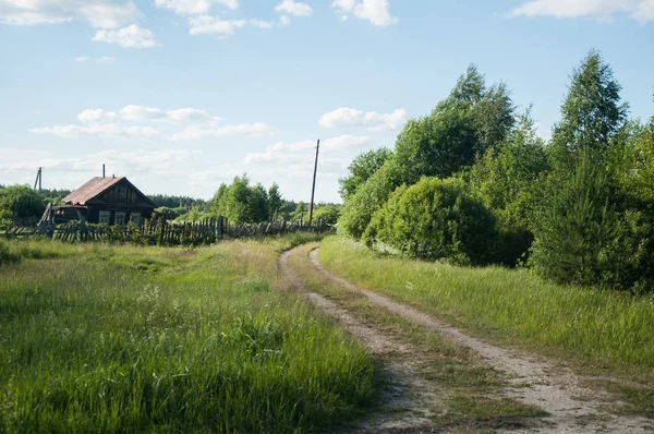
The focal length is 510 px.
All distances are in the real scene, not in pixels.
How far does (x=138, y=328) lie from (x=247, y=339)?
2011 mm

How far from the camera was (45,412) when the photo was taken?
4762 mm

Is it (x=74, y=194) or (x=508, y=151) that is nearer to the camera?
(x=508, y=151)

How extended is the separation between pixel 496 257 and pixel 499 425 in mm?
19102

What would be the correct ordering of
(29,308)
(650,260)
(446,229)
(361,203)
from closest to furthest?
(29,308)
(650,260)
(446,229)
(361,203)

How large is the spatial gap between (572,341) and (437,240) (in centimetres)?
1237

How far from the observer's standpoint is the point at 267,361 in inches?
253

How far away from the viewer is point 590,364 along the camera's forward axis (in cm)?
800

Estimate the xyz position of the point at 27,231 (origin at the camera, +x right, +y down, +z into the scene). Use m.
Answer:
(-16.77, 0.82, 28.75)

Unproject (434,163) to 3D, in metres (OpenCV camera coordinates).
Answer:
(7.48, -3.76, 35.75)

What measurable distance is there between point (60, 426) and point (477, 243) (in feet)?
64.6

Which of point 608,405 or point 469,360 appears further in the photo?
point 469,360

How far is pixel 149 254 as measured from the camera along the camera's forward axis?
2353 centimetres

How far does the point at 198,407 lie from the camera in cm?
532

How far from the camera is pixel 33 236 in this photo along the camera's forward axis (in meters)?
28.0

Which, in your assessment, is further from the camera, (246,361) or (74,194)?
(74,194)

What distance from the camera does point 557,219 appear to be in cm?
1300

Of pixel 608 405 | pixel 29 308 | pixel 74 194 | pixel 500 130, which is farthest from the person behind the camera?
pixel 74 194

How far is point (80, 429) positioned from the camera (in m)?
4.70

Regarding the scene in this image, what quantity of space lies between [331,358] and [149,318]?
3549 millimetres

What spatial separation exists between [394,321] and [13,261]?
14.9m

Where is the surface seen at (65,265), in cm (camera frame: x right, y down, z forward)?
(-871, 162, 1711)

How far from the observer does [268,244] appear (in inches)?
1288
